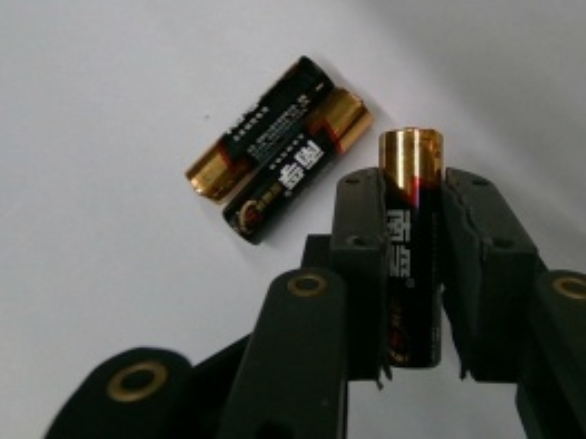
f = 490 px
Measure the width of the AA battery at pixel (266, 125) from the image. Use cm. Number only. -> 1.4
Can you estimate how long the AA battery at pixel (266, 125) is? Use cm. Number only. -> 4.9
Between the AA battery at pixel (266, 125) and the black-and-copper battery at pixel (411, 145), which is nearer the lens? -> black-and-copper battery
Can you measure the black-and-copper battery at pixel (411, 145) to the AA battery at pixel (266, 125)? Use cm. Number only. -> 5.6
